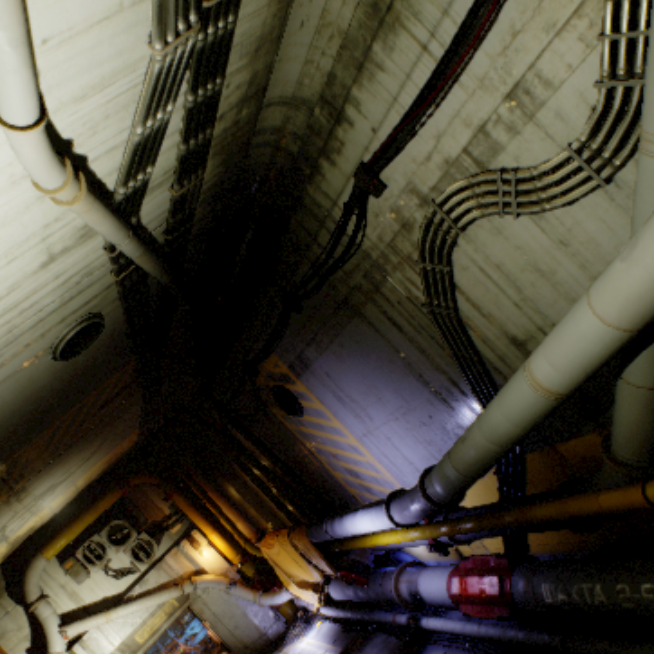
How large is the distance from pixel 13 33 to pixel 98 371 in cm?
660

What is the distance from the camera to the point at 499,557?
8.37 metres

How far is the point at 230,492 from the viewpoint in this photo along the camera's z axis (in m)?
16.6

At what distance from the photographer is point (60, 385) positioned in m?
8.05

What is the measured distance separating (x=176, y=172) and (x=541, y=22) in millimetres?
3360

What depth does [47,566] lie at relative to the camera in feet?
48.5

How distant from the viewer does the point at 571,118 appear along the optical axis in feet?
17.1

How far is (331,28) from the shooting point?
6141 mm

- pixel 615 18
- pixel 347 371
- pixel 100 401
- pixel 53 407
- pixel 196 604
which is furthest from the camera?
pixel 196 604

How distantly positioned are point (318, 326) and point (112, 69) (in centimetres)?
557

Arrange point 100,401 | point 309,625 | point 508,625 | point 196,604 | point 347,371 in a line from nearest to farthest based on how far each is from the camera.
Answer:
point 508,625, point 347,371, point 100,401, point 309,625, point 196,604

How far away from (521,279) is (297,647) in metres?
11.9

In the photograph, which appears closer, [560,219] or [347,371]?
[560,219]

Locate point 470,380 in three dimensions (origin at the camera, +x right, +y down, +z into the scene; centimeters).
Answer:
(180, 76, 771)

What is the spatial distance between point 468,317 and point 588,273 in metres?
1.55

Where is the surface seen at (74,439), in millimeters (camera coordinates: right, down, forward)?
(-5085, 2289, 10892)

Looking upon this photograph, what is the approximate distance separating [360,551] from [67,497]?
8453 millimetres

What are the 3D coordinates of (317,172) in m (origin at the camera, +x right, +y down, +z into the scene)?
(-0.18, -1.78, 7.45)

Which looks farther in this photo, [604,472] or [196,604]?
[196,604]

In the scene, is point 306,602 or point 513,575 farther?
point 306,602

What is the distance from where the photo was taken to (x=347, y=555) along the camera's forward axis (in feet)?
39.1

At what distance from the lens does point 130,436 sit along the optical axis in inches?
599

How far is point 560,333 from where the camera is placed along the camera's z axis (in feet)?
16.1
